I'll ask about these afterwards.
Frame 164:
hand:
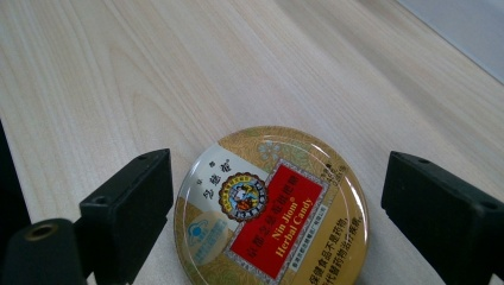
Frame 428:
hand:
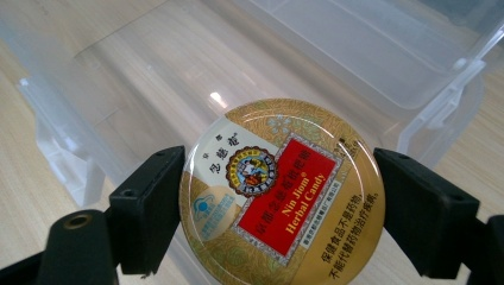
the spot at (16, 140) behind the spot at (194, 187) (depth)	160 mm
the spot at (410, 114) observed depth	252 mm
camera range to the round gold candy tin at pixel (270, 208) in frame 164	94 mm
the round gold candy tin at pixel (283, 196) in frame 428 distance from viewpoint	80 mm
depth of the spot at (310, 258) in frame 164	87 mm
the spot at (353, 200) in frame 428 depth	80 mm
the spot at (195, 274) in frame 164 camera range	87 mm
